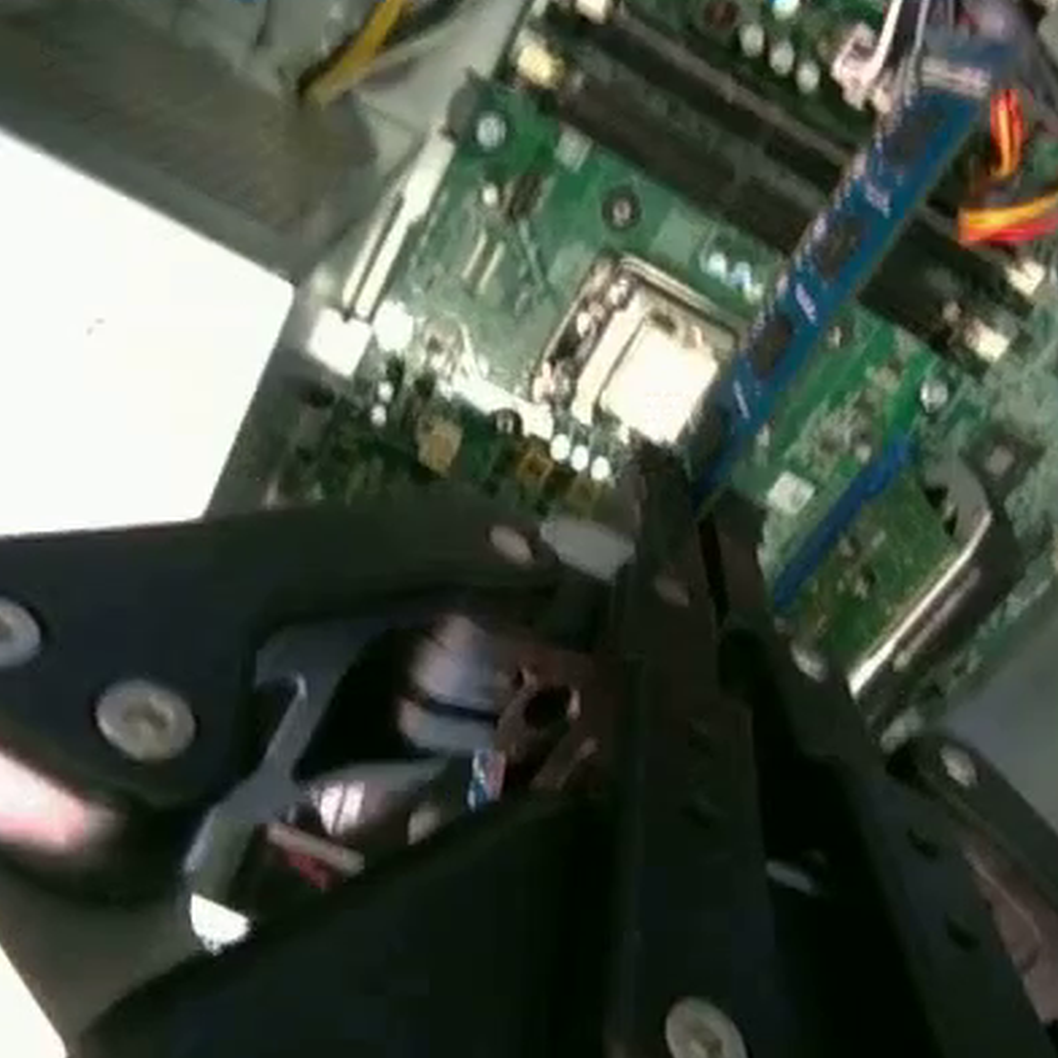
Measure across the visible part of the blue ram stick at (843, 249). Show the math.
Real size ≈ 6.9 cm
Endpoints: (694, 477), (980, 41)
Apparent size = √((980 - 694)² + (477 - 41)²) = 521 px
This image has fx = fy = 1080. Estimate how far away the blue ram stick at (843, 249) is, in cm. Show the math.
Depth = focal length · real size / apparent size = 1080 · 6.9 / 521 = 14.3 cm
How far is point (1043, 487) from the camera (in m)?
0.35
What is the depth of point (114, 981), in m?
0.07
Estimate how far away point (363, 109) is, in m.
0.30
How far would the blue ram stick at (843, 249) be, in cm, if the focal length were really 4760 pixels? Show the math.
Depth = focal length · real size / apparent size = 4760 · 6.9 / 521 = 63.0 cm
